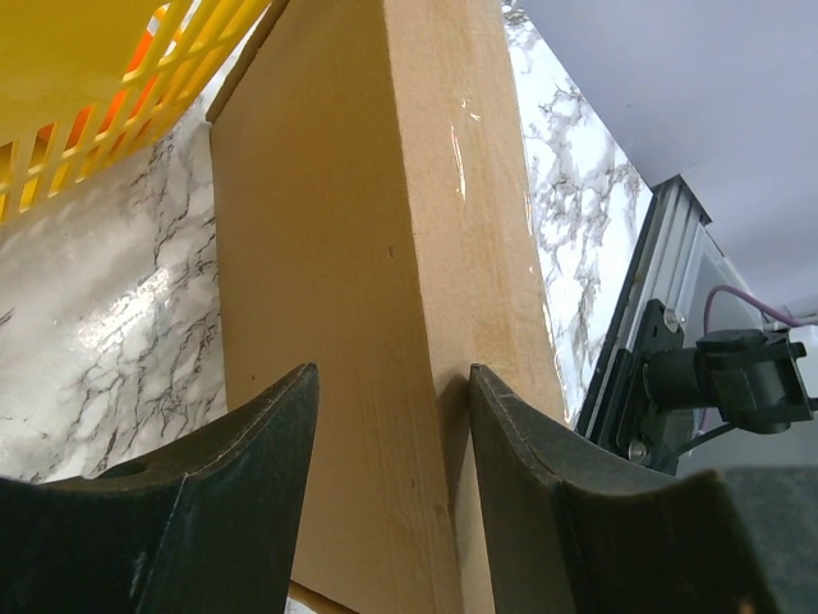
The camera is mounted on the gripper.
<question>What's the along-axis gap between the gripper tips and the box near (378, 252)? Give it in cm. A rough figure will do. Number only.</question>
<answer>4</answer>
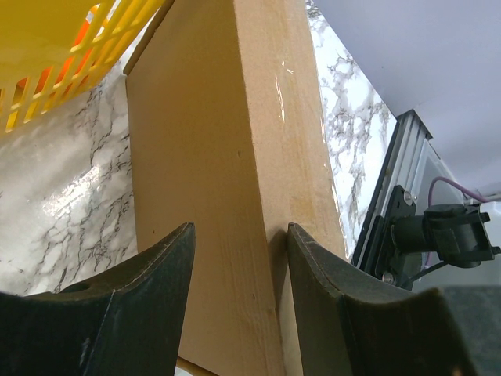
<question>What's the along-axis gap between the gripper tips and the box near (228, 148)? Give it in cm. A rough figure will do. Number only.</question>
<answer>4</answer>
